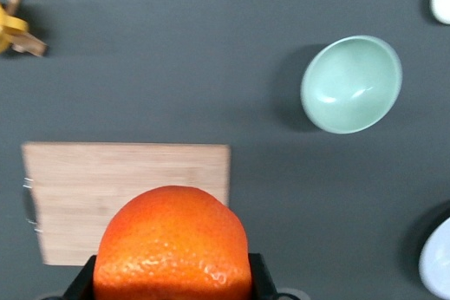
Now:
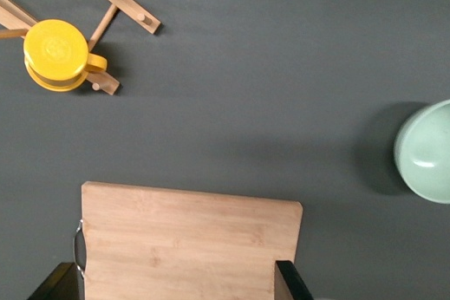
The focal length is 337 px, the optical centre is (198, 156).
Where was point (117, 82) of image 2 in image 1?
[43, 44]
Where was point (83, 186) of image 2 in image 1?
[24, 146]
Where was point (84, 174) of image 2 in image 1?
[25, 136]
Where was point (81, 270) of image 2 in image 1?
[35, 224]
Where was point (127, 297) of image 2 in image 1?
[82, 245]
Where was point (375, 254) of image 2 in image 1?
[298, 185]
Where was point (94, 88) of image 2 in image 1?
[17, 49]
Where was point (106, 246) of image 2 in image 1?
[55, 201]
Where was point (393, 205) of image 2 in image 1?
[308, 140]
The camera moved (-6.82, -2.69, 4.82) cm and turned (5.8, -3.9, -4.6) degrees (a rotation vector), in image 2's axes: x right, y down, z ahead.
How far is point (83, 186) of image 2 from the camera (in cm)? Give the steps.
Same point in image 1: (24, 146)
Lens distortion: small
With the camera's turn undone = (24, 146) rotated by (-5.8, 3.9, 4.6) degrees = (52, 167)
Disparity in x = 52 - 83 = -31 px
Pixels from centre = 52 - 198 = -146 px
Depth = (focal length * move right - pixels from centre * move ahead) / disparity = (337 * (-6.82) - (-146) * 4.82) / (-31) = (-2298.34 - (-703.72)) / (-31) = -1594.62 / (-31) = 51.4 cm
